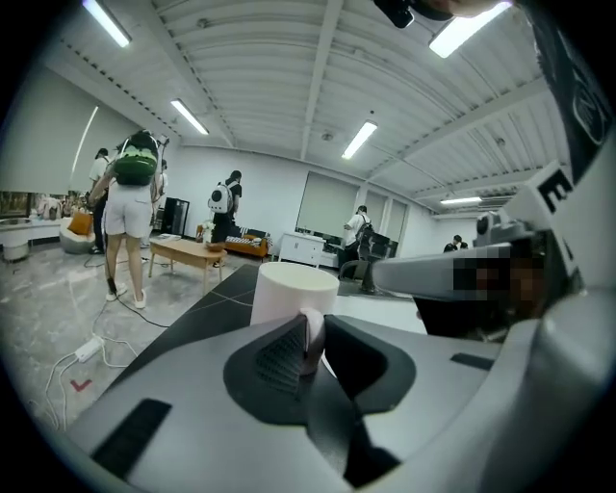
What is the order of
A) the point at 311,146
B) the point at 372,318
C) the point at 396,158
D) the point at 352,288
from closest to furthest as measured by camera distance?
the point at 372,318 < the point at 352,288 < the point at 396,158 < the point at 311,146

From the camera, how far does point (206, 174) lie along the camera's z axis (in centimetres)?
318.1

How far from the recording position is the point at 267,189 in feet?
11.789

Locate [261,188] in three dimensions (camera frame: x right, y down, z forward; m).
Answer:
(-1.286, -1.515, 3.565)

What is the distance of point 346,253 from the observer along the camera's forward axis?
291.7 cm

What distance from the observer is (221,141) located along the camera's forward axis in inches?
117.88

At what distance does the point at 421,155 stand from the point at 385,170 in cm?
90.6

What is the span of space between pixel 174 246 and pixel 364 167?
4123 millimetres

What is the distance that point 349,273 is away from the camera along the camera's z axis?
7.150 feet

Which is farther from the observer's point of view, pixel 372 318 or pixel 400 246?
pixel 400 246

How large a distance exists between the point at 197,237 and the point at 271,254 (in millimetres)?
1856

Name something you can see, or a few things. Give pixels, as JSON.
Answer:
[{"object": "mug", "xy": [288, 287]}]

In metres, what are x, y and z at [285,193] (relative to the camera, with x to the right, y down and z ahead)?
(-0.661, -1.400, 3.692)

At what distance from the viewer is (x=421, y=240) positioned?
4.162 meters

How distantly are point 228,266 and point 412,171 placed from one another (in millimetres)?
4374

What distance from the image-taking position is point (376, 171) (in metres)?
3.255

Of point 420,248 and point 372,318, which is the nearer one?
point 372,318

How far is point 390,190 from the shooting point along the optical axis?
3825mm
